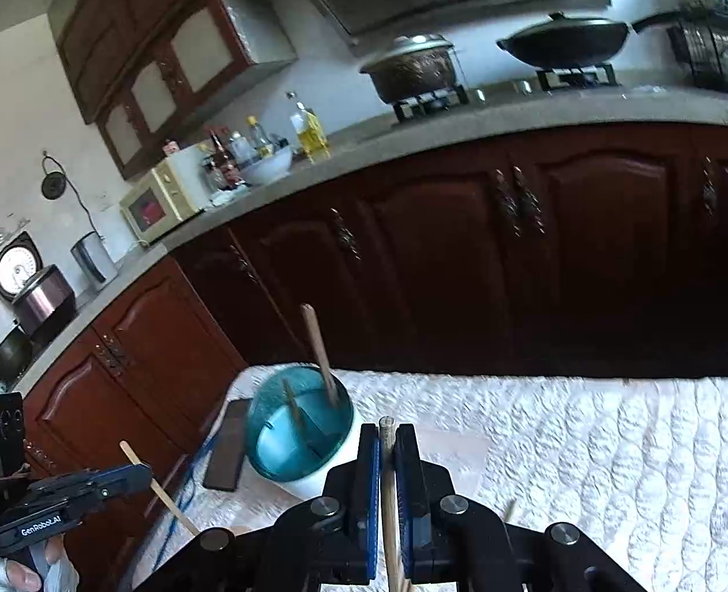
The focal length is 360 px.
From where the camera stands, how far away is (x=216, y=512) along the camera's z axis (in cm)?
40.5

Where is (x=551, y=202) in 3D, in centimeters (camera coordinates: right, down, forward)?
(37.1, -20.0, 63.1)

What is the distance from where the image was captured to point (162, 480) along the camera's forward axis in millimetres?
1070

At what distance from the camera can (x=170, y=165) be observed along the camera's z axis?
1.237m

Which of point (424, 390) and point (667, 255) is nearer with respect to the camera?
point (424, 390)

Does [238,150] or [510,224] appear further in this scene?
[238,150]

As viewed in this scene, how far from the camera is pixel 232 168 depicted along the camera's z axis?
1.259 m

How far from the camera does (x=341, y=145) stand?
36.23 inches

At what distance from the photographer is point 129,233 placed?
5.124 ft

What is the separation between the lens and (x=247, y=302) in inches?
48.12

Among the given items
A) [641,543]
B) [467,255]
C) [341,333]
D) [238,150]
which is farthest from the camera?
[238,150]

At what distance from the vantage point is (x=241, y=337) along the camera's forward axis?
1.393 metres

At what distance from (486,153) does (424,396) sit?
0.498 meters

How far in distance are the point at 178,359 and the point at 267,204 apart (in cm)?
72.9

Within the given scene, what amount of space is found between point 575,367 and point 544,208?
46.4cm

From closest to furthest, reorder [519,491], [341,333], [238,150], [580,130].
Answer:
[519,491]
[580,130]
[341,333]
[238,150]

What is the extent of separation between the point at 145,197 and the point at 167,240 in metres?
0.386

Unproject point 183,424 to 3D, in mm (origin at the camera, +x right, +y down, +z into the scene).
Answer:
(-718, 482, 1206)

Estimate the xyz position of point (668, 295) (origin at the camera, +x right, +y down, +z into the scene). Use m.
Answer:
(0.692, -0.031, 0.595)

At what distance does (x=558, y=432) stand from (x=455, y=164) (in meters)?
0.555

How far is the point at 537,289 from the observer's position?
2.498ft

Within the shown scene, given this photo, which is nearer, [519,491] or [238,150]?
[519,491]

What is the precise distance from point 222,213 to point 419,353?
28.80 inches
